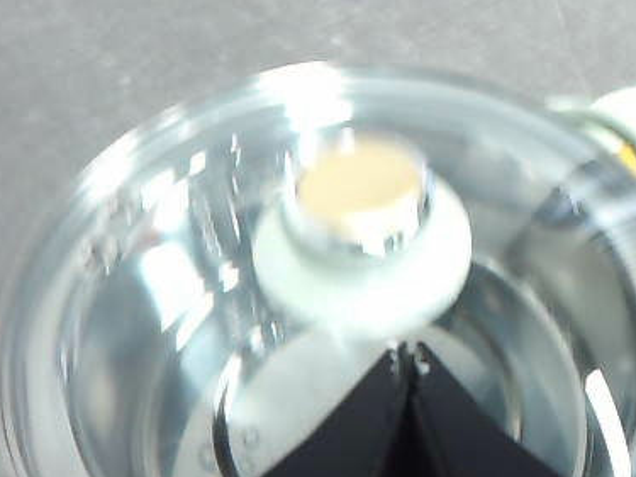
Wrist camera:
Prompt: For this image, determine the depth of the lid near (x=362, y=297).
Response: 22.8 cm

Prompt: Determine the distance from the lid near (x=362, y=297) to the spot at (x=360, y=333).
Response: 1.2 cm

Prompt: Could you work out the distance between the spot at (x=224, y=396) and the spot at (x=579, y=180)?
Response: 16.7 cm

